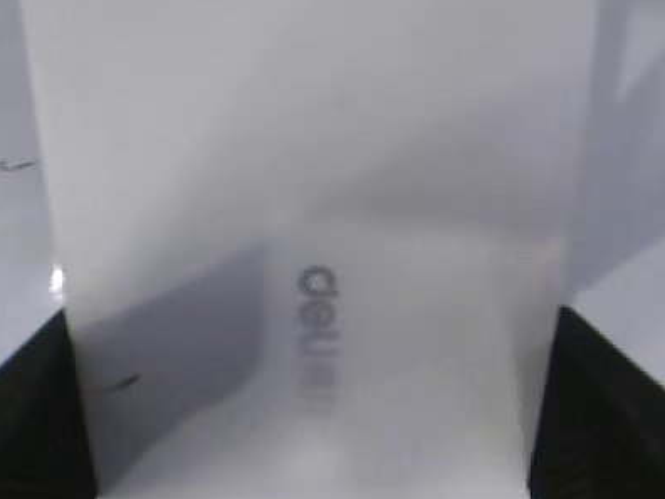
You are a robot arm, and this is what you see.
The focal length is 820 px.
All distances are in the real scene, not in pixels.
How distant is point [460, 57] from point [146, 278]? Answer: 44 mm.
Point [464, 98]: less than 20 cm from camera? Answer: Yes.
